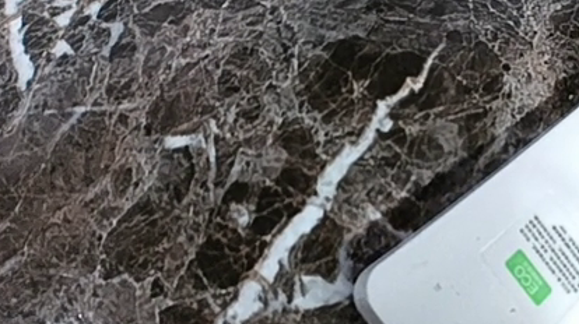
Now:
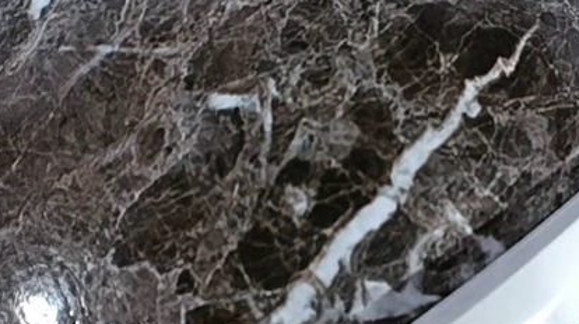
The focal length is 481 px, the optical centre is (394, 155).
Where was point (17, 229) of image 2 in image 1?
[23, 258]
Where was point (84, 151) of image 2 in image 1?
[71, 191]
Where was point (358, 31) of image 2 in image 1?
[281, 71]
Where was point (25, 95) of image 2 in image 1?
[21, 152]
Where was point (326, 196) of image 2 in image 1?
[264, 209]
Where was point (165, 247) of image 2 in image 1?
[140, 261]
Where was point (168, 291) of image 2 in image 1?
[144, 295]
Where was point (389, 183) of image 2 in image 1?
[315, 194]
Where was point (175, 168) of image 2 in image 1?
[142, 198]
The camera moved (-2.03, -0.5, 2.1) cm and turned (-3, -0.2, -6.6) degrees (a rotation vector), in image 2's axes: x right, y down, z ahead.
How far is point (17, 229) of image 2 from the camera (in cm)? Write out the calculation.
Same point in image 1: (23, 258)
Lens distortion: too large to triangulate
Depth ≈ 7.7 cm
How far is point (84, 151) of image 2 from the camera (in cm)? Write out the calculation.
Same point in image 1: (71, 191)
Lens distortion: too large to triangulate
Depth ≈ 8.6 cm
